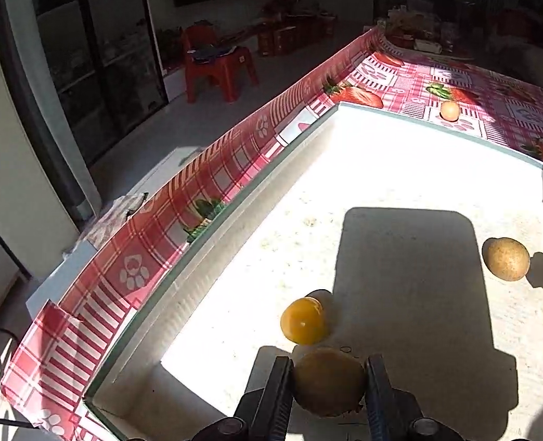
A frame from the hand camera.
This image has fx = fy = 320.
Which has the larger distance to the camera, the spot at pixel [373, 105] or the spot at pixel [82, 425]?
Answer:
The spot at pixel [373, 105]
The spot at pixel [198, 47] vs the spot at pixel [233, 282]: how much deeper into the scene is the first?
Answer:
172.2 cm
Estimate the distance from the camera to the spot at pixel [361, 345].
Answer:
13.7 cm
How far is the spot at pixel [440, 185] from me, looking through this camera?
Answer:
22.2 cm
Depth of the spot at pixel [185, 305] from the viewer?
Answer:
15.7 cm
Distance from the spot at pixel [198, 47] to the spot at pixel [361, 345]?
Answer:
221.8 cm
